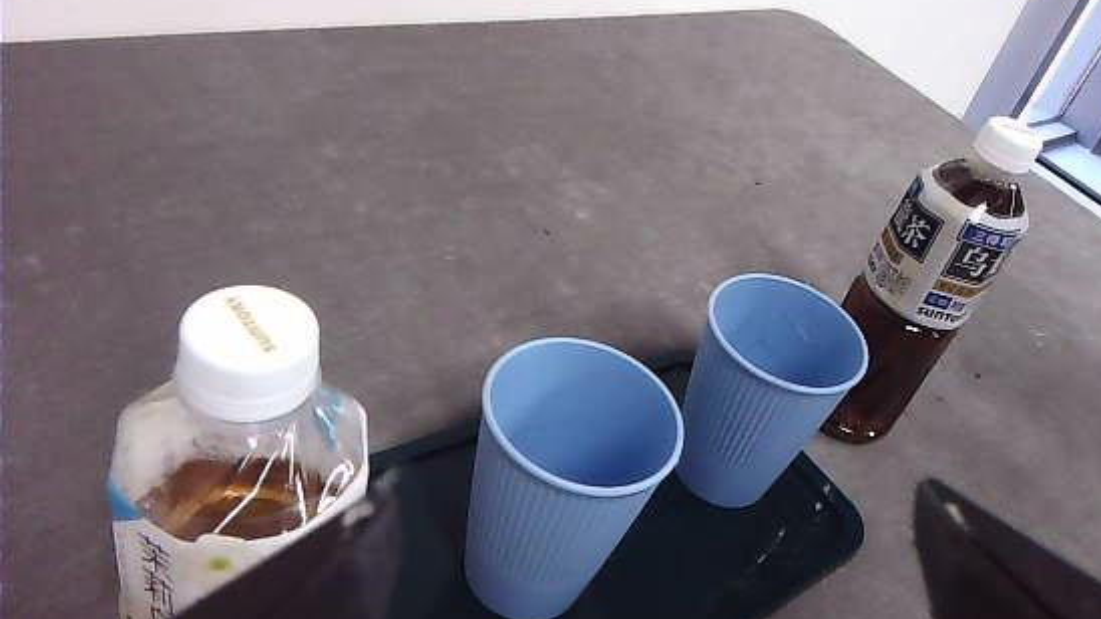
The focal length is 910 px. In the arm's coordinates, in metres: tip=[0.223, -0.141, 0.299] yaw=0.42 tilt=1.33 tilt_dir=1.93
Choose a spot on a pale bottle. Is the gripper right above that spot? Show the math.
Pale bottle: pixel (232, 451)
Spot straight below the gripper: below the picture
Error right in the picture ≈ -0.085 m
Error up in the picture ≈ 0.075 m
Picture right, in the arm's axes = (cos(yaw), sin(yaw)) = (cos(0.42), sin(0.42)) = (0.913, 0.408)
Picture up, in the arm's axes = (-sin(yaw), cos(yaw)) = (-0.408, 0.913)
Move = error right × picture right + error up × picture up = -0.085 × (0.913, 0.408) + 0.075 × (-0.408, 0.913) = (-0.108, 0.034) m
New position = tip + move = (0.223, -0.141) + (-0.108, 0.034) = (0.115, -0.107) m
Length of the move = √((-0.108)² + 0.034²) = 0.113 m
Lined up (within 0.02 m)? 0.113 ≥ 0.02, so no
